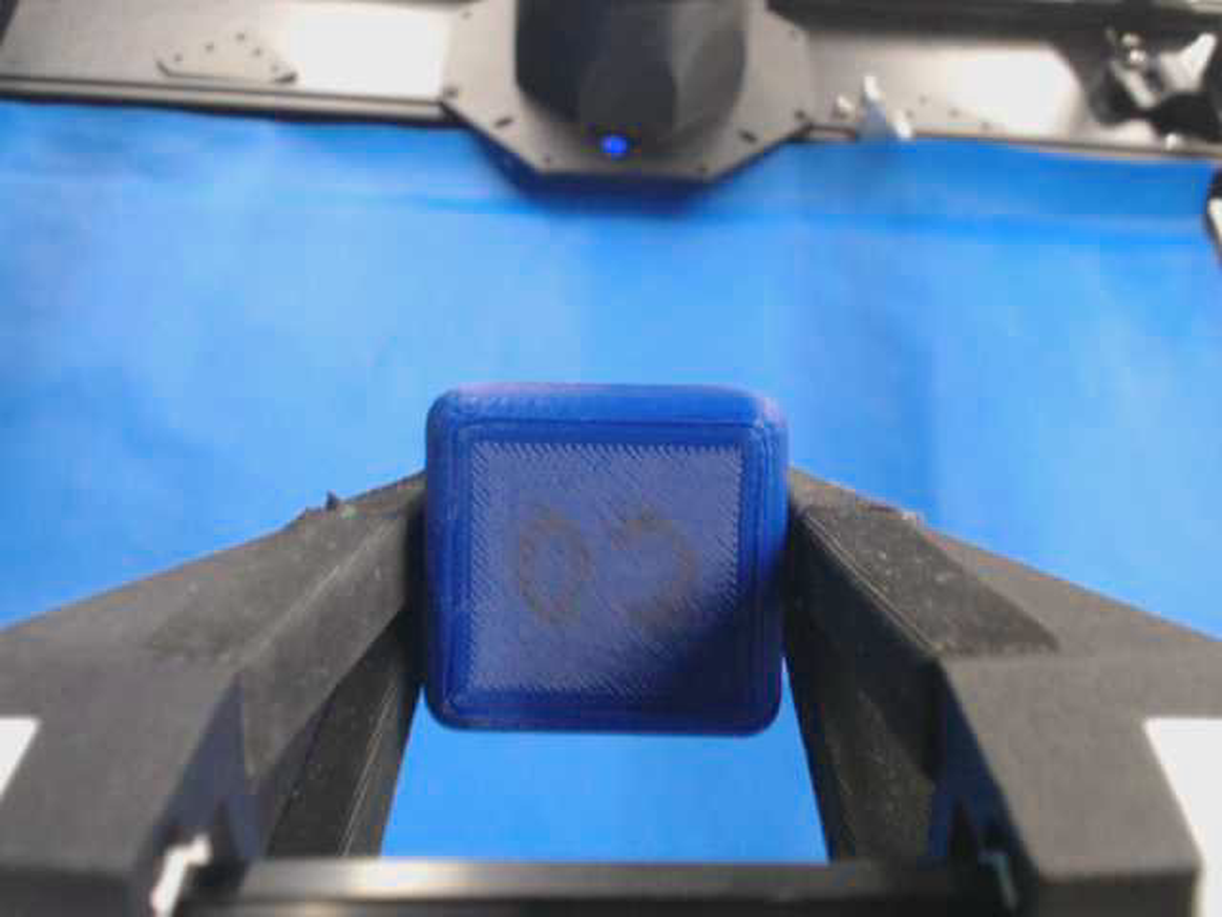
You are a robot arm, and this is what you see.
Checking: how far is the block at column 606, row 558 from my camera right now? 0.141 metres
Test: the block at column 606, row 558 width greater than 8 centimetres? No
